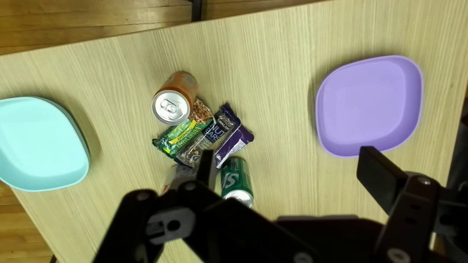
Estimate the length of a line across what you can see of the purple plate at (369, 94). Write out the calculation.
Actual span ≈ 18.7 cm
Opposite edges: (315, 117), (422, 95)
Span in the image = sqrt((422 - 315)^2 + (117 - 95)^2) = 109 px
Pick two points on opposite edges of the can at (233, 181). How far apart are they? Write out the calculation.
Actual span ≈ 5.1 cm
Opposite edges: (221, 182), (250, 181)
Span in the image = sqrt((250 - 221)^2 + (182 - 181)^2) = 29 px
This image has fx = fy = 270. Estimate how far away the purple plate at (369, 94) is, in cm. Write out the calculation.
Depth = focal length * actual span / span in the image = 270 * 18.7 / 109 = 46.3 cm
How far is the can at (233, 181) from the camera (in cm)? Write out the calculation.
Depth = focal length * actual span / span in the image = 270 * 5.1 / 29 = 47.5 cm
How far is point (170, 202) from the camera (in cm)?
11.4
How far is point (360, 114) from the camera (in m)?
0.496
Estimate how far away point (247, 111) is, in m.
0.489
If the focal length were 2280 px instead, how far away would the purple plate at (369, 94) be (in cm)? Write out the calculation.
Depth = focal length * actual span / span in the image = 2280 * 18.7 / 109 = 391.2 cm
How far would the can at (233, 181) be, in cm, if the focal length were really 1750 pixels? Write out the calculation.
Depth = focal length * actual span / span in the image = 1750 * 5.1 / 29 = 307.8 cm
